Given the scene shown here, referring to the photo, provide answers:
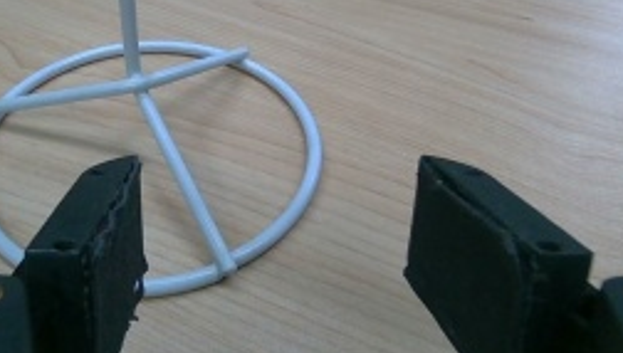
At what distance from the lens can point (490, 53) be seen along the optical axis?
11.02 inches

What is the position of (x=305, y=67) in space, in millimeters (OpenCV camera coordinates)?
(-4, -51, 252)

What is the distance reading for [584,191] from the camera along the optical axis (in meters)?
0.220

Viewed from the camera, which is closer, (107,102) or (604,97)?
(107,102)

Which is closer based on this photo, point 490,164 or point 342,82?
point 490,164

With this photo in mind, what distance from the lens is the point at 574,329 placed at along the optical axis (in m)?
0.077

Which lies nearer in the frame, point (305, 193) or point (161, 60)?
point (305, 193)

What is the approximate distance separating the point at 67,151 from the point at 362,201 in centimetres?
11.4

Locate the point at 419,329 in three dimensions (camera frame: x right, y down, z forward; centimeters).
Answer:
(3.1, 4.6, 16.8)

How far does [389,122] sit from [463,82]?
1.95 inches

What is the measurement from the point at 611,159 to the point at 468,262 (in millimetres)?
175

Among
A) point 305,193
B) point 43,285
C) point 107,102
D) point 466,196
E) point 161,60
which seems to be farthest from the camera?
point 161,60

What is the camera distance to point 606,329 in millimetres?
71

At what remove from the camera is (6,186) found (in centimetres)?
18.2

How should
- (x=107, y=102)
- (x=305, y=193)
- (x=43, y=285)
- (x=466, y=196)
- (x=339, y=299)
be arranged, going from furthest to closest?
(x=107, y=102) > (x=305, y=193) > (x=339, y=299) > (x=466, y=196) > (x=43, y=285)

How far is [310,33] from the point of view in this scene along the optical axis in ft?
0.899

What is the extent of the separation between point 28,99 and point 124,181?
14.2 cm

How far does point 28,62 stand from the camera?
231mm

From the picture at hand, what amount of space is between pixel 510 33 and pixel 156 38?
0.182m

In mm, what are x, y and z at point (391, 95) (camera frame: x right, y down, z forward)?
(35, -37, 246)

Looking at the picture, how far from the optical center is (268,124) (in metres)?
0.222

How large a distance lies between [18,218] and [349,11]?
200mm

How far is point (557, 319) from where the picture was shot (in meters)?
0.078
